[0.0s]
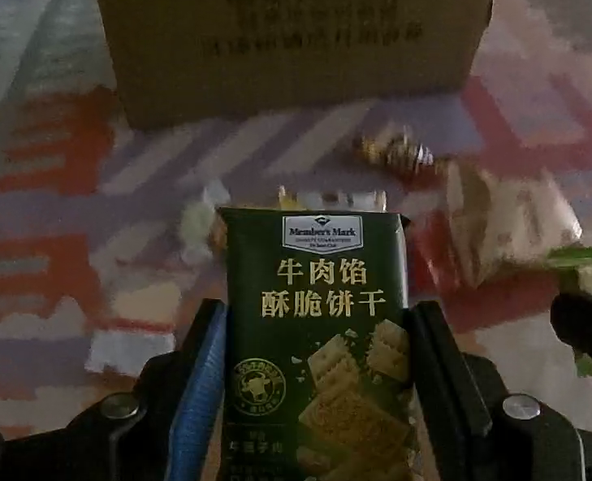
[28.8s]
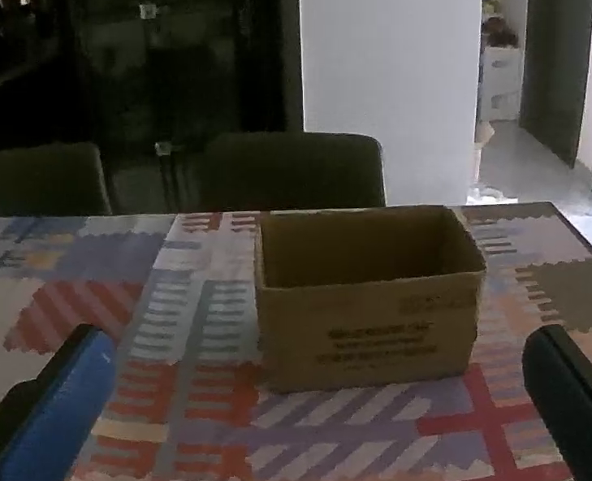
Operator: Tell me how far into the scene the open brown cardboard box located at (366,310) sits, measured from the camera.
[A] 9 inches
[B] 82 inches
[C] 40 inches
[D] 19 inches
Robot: D
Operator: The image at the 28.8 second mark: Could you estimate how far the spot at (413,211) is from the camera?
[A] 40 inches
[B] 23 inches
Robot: B
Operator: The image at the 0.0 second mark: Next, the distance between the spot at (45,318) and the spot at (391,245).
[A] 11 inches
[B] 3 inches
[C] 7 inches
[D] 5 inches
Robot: C
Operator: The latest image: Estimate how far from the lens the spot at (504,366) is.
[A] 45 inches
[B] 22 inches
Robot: B
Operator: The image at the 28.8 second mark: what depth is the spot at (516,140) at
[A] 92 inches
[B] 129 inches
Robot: B
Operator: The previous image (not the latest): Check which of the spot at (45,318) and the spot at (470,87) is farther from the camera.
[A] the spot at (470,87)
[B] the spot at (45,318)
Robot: A
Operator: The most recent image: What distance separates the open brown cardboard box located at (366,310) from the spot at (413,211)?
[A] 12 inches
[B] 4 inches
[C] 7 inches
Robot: C
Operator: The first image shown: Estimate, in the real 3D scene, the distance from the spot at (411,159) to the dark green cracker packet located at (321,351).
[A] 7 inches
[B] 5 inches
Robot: A
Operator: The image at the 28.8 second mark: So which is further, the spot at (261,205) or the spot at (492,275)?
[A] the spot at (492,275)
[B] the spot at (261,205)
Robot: B
